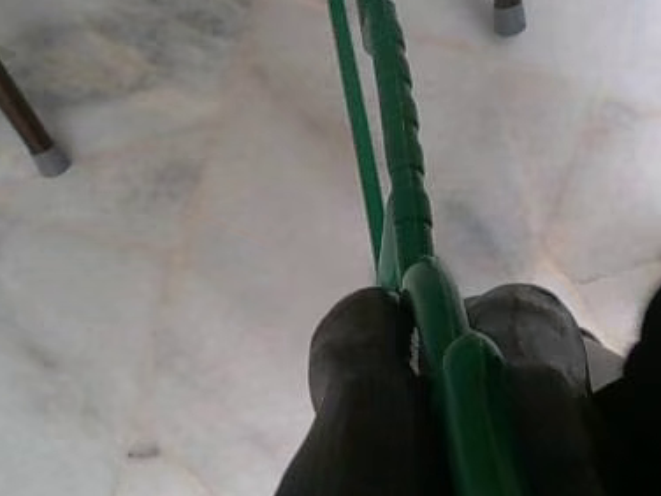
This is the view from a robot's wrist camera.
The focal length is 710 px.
Find the distance between point (363, 331) and point (472, 37). Use meters.
0.517 m.

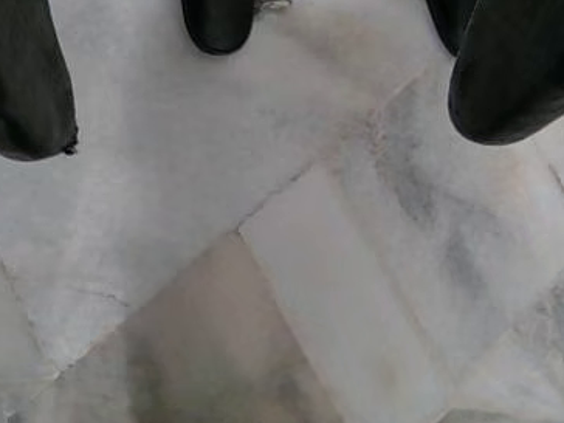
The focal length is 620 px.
Find the distance between point (265, 25) and point (292, 48). Use meters.
0.035 m.

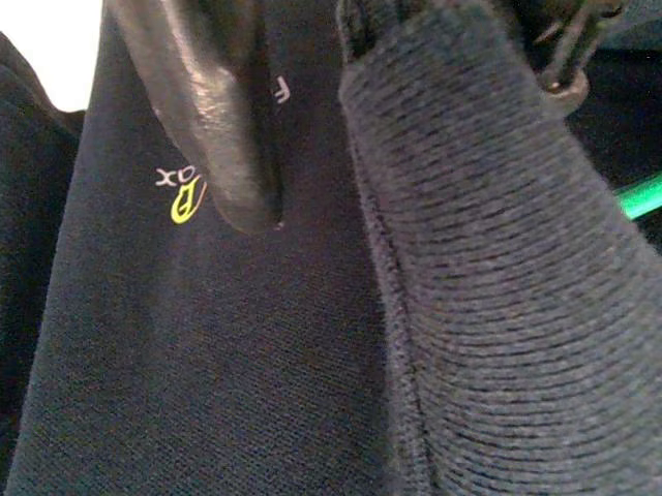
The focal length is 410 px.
Find the distance between point (171, 384) and point (321, 433). Use meters.
0.054 m.

